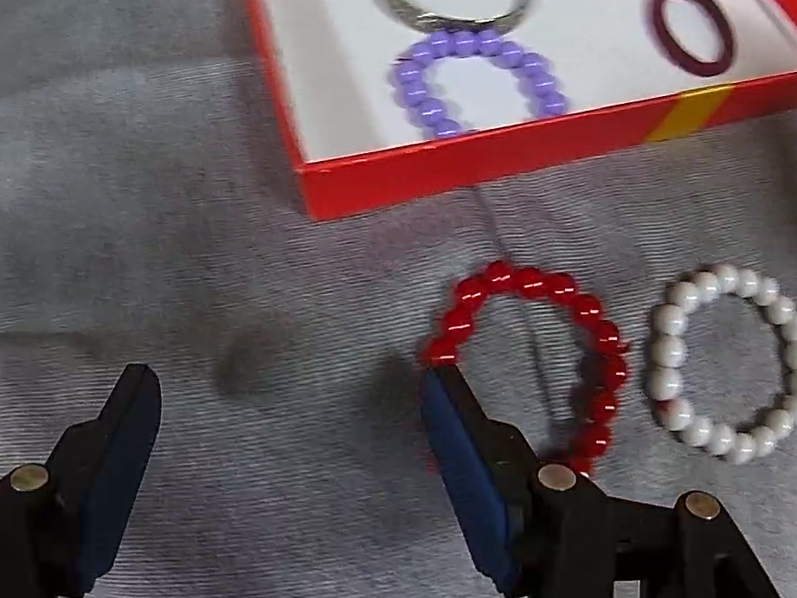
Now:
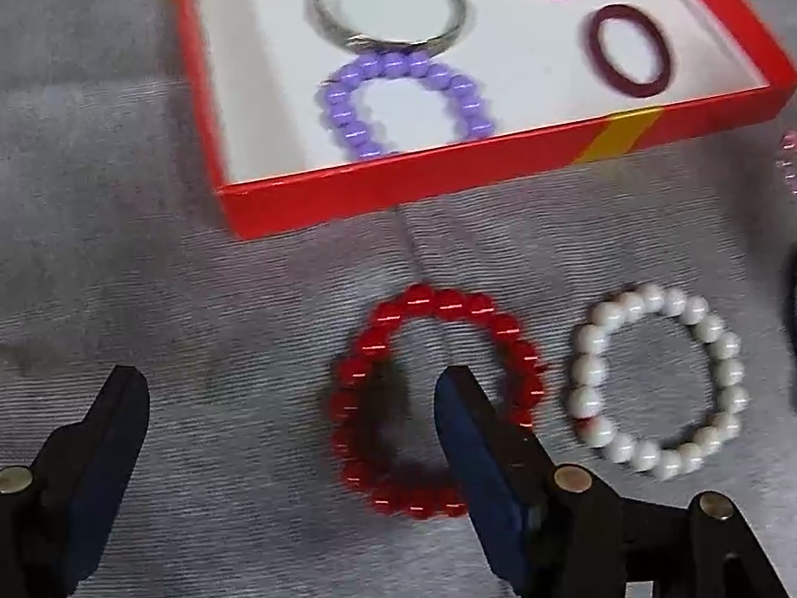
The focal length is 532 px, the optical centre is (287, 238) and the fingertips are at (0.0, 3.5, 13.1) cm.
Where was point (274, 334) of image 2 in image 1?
[356, 316]
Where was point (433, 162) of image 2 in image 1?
[510, 139]
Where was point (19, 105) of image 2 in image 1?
[75, 90]
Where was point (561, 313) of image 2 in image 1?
[640, 293]
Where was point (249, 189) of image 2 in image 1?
[329, 167]
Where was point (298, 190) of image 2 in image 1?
[377, 168]
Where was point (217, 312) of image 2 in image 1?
[296, 295]
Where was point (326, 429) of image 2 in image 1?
[410, 413]
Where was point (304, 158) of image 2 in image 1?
[379, 137]
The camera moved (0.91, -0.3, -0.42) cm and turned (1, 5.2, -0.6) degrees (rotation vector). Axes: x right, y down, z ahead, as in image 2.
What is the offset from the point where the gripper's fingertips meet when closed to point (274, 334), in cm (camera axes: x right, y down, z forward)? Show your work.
Same point in image 1: (356, 316)
Lens distortion: small
Without the rotation = (356, 316) rotated by (-1, -5.2, 0.6) degrees = (307, 325)
Disparity in x = 307 - 274 = 33 px
Pixels from centre = 307 - 287 = 20 px
Depth = (focal length * move right - pixels from centre * move ahead) / disparity = (532 * 0.91 - 20 * (-0.42)) / 33 = (484.12 - (-8.4)) / 33 = 492.52 / 33 = 14.9 cm
Right of the camera = (x - centre x) * depth / focal length = (274 - 287) * 14.9 / 532 = -0.4 cm
Down from the camera = (y - centre y) * depth / focal length = (334 - 238) * 14.9 / 532 = 2.7 cm
From the fingertips = (right, down, depth) - fingertips = (-0.4, 2.7, 14.9) - (0.0, 3.5, 13.1) = (-0.4, -0.8, 1.8) cm
Would closing now pinch that exact spot? no
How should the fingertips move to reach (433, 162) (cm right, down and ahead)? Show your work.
Same point in image 1: (510, 139)
Lens distortion: too large to triangulate
Depth by eye: about 14.9 cm
Right of the camera = (x - centre x) * depth / focal length = (433 - 287) * 14.9 / 532 = 4.1 cm
Down from the camera = (y - centre y) * depth / focal length = (162 - 238) * 14.9 / 532 = -2.1 cm
From the fingertips = (right, down, depth) - fingertips = (4.1, -2.1, 14.9) - (0.0, 3.5, 13.1) = (4.1, -5.6, 1.8) cm
Would closing now pinch that exact spot? no
